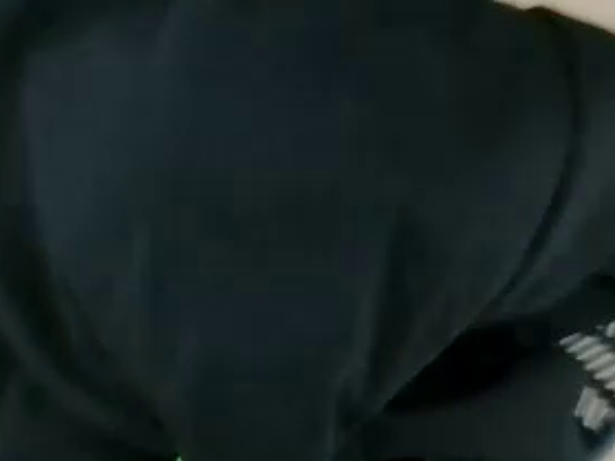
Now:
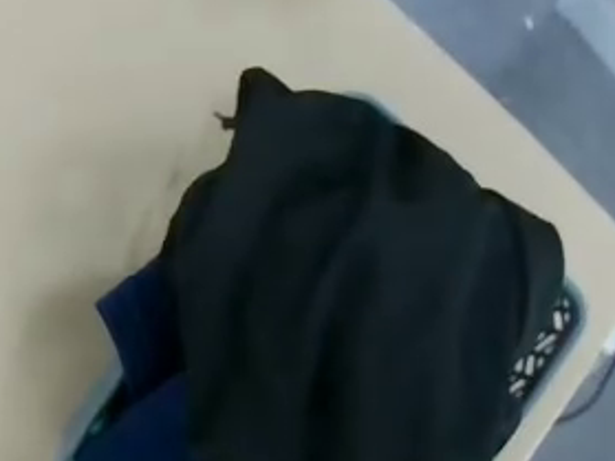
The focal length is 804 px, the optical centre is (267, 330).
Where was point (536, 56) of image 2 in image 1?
out of view
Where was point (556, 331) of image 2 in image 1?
out of view
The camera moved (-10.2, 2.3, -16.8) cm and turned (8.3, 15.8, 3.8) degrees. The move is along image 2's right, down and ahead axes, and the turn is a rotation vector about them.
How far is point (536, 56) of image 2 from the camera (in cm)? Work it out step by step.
Match in image 1: out of view, so can't triangulate
Depth: about 158.4 cm
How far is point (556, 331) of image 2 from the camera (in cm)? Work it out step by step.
Match in image 1: out of view, so can't triangulate
Depth: about 49.9 cm
